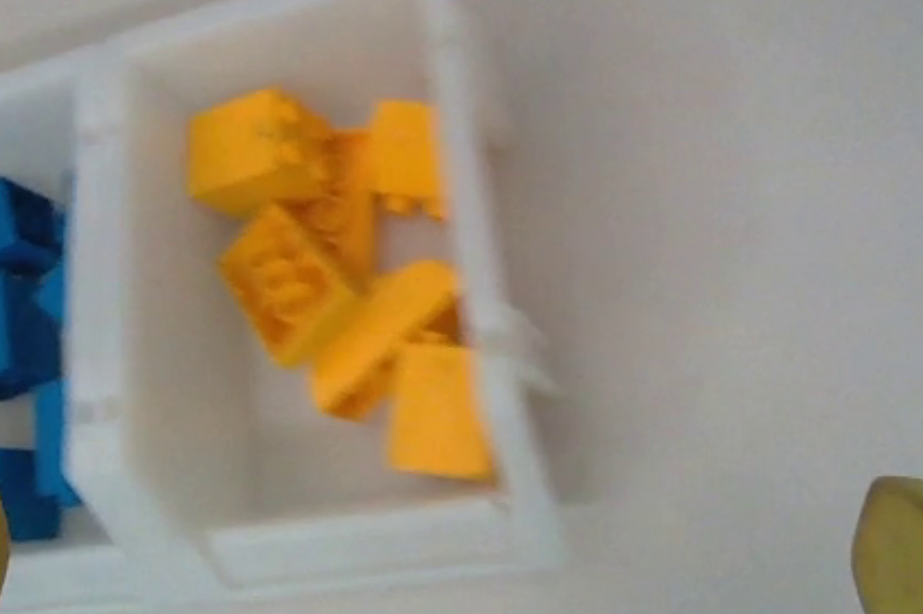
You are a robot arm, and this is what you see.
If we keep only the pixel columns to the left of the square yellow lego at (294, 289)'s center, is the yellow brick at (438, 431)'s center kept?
No

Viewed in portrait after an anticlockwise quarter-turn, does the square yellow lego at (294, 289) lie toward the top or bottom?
Bottom

